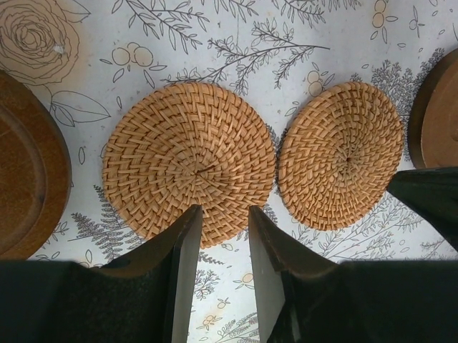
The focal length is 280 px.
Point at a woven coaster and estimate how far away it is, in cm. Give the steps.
Pixel: (340, 153)
Opposite edges: (302, 222), (376, 89)
Span in pixels = √((376 − 302)² + (222 − 89)²) = 152 px
Physical span ≈ 10.4 cm
Depth = focal length × physical span / span in pixels = 280 × 10.4 / 152 = 19.2 cm
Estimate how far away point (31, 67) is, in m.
0.12
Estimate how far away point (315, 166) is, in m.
0.19
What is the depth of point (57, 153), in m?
0.13
